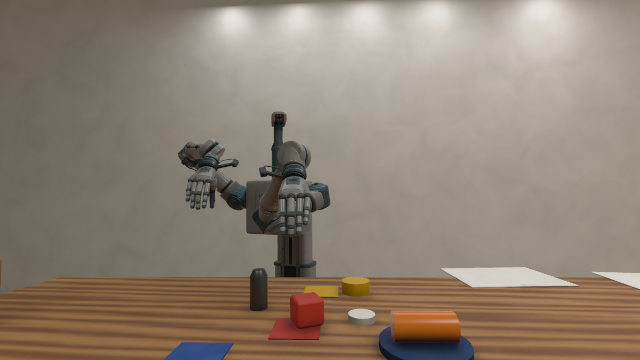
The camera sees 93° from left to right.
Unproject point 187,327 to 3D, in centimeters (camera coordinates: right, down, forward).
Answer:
(-28.3, 31.5, 65.3)

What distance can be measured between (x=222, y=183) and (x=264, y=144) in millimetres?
1587

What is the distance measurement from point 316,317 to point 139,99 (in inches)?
125.76

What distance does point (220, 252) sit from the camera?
2.917m

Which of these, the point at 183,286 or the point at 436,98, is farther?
the point at 436,98

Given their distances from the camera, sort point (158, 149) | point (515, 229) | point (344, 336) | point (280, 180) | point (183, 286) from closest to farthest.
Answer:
1. point (344, 336)
2. point (280, 180)
3. point (183, 286)
4. point (515, 229)
5. point (158, 149)

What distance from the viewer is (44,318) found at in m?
0.712

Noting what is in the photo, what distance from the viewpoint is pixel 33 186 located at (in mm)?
3046

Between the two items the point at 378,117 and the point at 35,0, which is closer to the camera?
the point at 378,117

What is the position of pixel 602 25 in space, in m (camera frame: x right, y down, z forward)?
(2.651, -1.450, 2.864)

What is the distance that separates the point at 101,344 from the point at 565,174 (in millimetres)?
3493

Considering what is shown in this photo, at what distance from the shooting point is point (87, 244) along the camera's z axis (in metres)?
2.985

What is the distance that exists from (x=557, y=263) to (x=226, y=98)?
3449 millimetres

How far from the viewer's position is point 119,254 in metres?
2.964

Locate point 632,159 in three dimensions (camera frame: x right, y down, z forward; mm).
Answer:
(2848, -187, 2782)

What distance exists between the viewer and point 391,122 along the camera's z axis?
2908mm

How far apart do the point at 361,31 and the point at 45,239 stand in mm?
3716

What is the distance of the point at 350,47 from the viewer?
116.93 inches

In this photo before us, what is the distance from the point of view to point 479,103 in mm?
2878

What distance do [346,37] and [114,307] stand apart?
2.896m

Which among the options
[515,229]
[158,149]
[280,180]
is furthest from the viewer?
[158,149]

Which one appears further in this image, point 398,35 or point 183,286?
point 398,35

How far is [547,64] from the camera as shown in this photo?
9.410 ft
